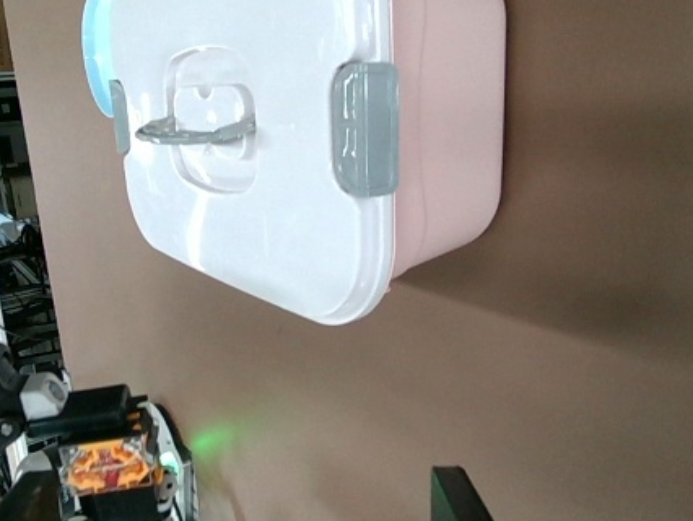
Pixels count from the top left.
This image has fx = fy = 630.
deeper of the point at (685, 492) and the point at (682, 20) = the point at (685, 492)
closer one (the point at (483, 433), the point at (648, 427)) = the point at (648, 427)
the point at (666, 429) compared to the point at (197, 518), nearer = the point at (666, 429)
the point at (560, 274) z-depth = 427 millimeters
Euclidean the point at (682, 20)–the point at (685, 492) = 270 millimeters
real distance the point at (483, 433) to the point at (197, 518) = 727 millimeters
